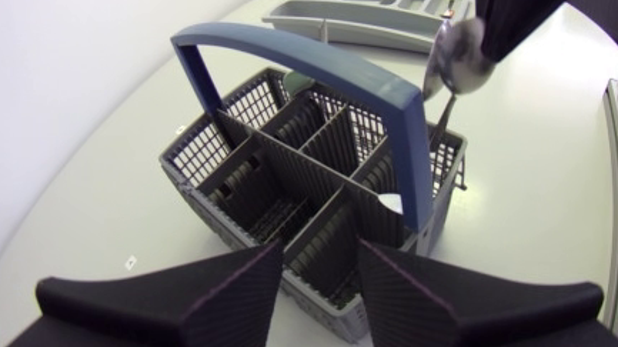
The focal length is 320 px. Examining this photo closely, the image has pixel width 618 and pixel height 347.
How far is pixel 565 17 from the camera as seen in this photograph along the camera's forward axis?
47.4cm

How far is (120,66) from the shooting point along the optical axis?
0.615 metres

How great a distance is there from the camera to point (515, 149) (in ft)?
1.071

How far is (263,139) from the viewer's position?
0.864ft

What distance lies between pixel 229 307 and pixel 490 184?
0.326 metres

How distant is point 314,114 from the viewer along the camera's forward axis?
29.8 centimetres

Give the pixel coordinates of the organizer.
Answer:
[367, 2]

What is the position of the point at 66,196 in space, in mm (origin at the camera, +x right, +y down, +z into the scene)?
(-454, 46, 480)

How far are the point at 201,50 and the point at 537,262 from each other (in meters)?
0.734

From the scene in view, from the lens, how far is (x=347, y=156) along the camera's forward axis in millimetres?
286

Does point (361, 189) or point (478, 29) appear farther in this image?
point (361, 189)

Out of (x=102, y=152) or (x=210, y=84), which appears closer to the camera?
(x=210, y=84)

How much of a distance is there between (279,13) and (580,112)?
1.868 feet

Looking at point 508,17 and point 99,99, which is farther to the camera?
point 99,99

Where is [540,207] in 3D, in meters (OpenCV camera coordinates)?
(0.241, 0.038, 0.275)

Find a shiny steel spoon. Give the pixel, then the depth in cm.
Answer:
(461, 57), 11.5 cm

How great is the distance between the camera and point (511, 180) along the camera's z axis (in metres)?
0.305

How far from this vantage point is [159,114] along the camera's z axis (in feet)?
1.803

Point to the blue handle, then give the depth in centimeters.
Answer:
(303, 59), 13.7 centimeters

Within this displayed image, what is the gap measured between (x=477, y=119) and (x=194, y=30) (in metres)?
0.341

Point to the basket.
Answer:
(233, 164)
